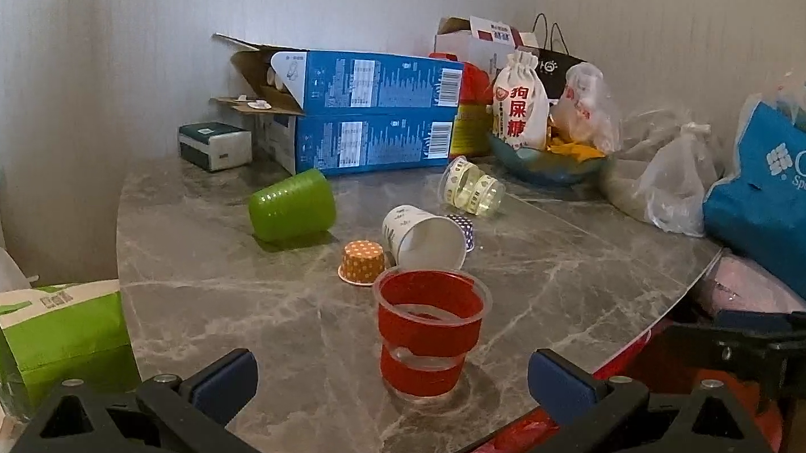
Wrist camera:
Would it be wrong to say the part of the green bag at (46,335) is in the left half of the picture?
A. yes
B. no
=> B
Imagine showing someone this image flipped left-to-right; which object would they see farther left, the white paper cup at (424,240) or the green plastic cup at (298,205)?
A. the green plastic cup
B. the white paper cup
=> B
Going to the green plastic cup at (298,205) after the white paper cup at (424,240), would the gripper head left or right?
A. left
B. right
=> A
